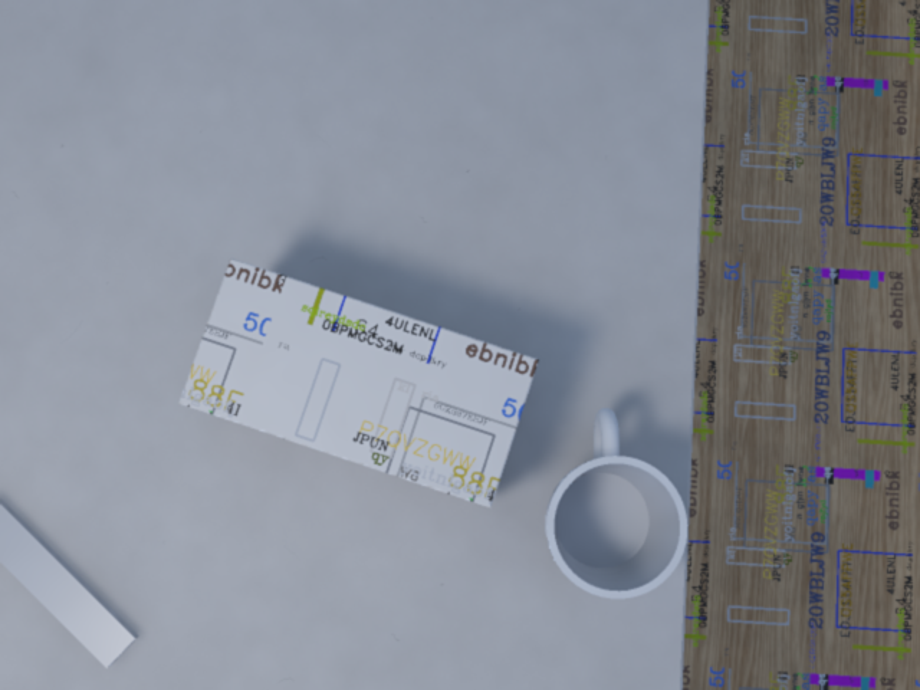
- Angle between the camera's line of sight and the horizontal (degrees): 84
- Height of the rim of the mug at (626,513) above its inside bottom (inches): 2.3
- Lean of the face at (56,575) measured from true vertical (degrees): 89
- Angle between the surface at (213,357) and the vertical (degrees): 90
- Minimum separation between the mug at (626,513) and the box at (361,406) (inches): 1.2
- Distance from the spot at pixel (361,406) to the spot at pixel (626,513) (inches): 7.2
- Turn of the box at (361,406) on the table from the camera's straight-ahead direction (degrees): 74
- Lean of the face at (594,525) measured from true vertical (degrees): 90
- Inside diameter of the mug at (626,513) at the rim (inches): 2.7
